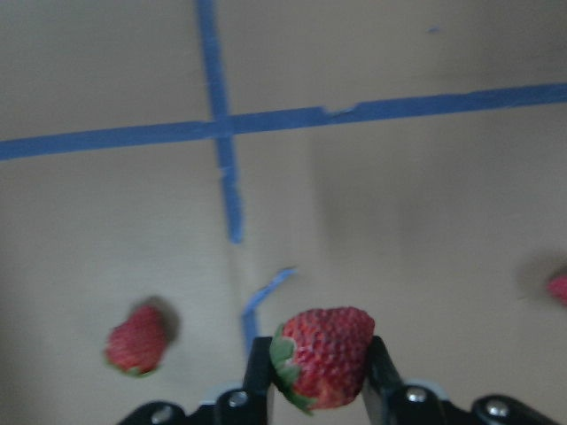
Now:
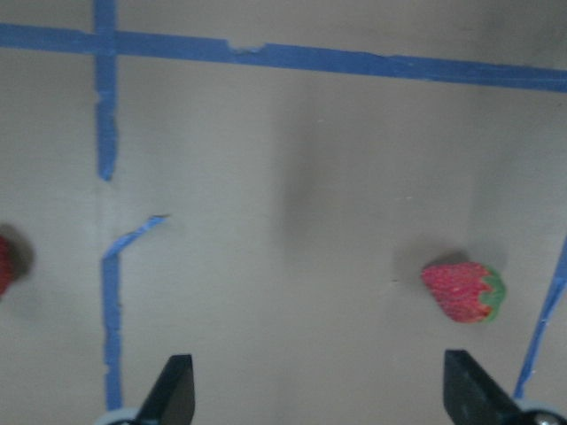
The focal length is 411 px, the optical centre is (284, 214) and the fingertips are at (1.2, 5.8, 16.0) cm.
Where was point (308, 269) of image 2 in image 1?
[432, 300]
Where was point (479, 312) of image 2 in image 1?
out of view
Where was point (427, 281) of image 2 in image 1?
[557, 292]
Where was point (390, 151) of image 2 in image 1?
[487, 176]
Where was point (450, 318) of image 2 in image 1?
out of view
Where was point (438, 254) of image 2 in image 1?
[558, 265]
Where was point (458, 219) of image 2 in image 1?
out of view
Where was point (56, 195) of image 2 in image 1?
[194, 263]
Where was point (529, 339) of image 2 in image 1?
out of view
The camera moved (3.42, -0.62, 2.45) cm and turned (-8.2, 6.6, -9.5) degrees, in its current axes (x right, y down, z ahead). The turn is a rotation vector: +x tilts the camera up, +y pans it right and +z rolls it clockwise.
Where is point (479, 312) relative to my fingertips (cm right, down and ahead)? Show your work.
Same point in image 1: out of view, so can't triangulate
Depth by eye ≈ 19.6 cm
Right of the camera = (x - centre x) × depth / focal length = (479 - 284) × 19.6 / 411 = 9.3 cm
Down from the camera = (y - centre y) × depth / focal length = (312 - 214) × 19.6 / 411 = 4.7 cm
From the fingertips = (right, down, depth) - fingertips = (9.3, 4.7, 19.6) - (1.2, 5.8, 16.0) = (8.1, -1.1, 3.6) cm
Would the fingertips close on that exact spot? no
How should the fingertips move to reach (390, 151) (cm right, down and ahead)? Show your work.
Same point in image 1: (487, 176)
Lens distortion: small
With the camera's turn undone = (487, 176) rotated by (8.2, -6.6, 9.5) degrees = (442, 149)
Shift in x = 442 - 390 = 52 px
Pixels from centre = 442 - 284 = 158 px
Depth = (focal length × move right - pixels from centre × move ahead) / shift = (411 × 3.42 - 158 × 2.45) / 52 = (1405.62 - 387.1) / 52 = 1018.52 / 52 = 19.6 cm
Right of the camera = (x - centre x) × depth / focal length = (390 - 284) × 19.6 / 411 = 5.1 cm
Down from the camera = (y - centre y) × depth / focal length = (151 - 214) × 19.6 / 411 = -3.0 cm
From the fingertips = (right, down, depth) - fingertips = (5.1, -3.0, 19.6) - (1.2, 5.8, 16.0) = (3.9, -8.8, 3.6) cm
Would the fingertips close on that exact spot? no
